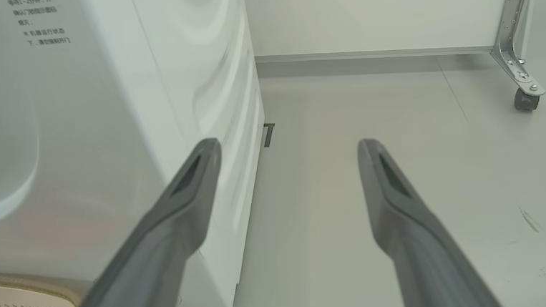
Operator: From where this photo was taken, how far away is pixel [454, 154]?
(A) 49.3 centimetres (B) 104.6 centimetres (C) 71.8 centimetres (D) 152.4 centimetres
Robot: C
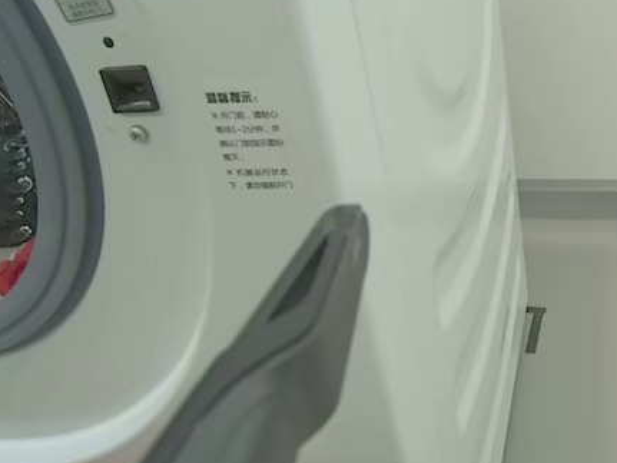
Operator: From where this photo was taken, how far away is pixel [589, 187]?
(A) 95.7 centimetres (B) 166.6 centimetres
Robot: A
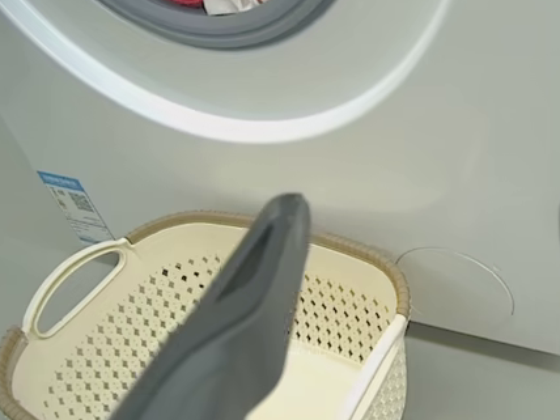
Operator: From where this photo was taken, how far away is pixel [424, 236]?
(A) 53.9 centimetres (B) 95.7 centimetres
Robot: A
